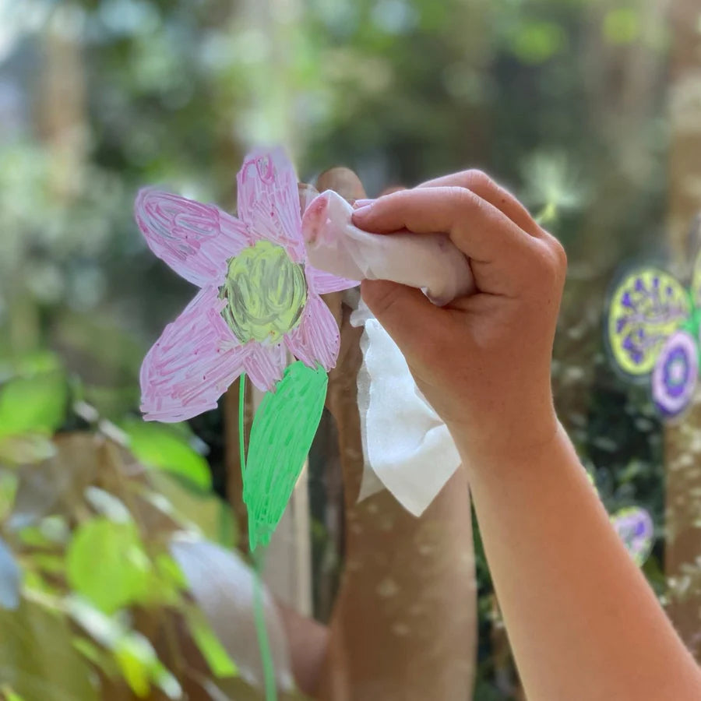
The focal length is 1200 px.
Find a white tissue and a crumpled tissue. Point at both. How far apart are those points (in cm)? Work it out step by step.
White tissue: pixel (399, 424), depth ~ 42.6 cm
Crumpled tissue: pixel (384, 366), depth ~ 41.9 cm
Difference in the image plane ~ 2.2 cm
Depth difference = 42.6 - 41.9 = 0.7 cm
Total distance = sqrt(difference in the image plane**2 + depth difference**2) = sqrt(2.2**2 + 0.7**2) = 2.3 cm
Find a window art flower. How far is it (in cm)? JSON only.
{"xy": [235, 291], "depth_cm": 41.0}
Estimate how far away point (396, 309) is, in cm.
38.4
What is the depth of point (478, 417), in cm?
39.6
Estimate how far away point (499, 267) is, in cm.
38.1
